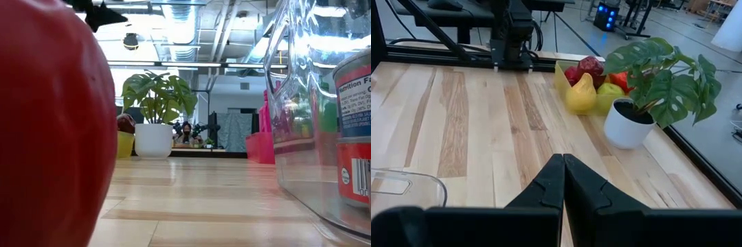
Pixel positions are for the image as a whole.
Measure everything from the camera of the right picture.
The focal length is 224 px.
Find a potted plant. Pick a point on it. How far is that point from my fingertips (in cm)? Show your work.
Where the fingertips would meet: pixel (563, 161), depth: about 10.9 cm
Potted plant: pixel (651, 89), depth: about 35.6 cm
Forward = object depth - fingertip depth = 35.6 - 10.9 = 24.7 cm
Right of the fingertips: about 16.5 cm
Down from the fingertips: about -7.4 cm
Total distance = sqrt(forward^2 + right^2 + down^2) = sqrt(24.7^2 + 16.5^2 + (-7.4)^2) = 30.6 cm
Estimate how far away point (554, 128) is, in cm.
51.3
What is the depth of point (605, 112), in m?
0.58
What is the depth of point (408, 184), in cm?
33.9
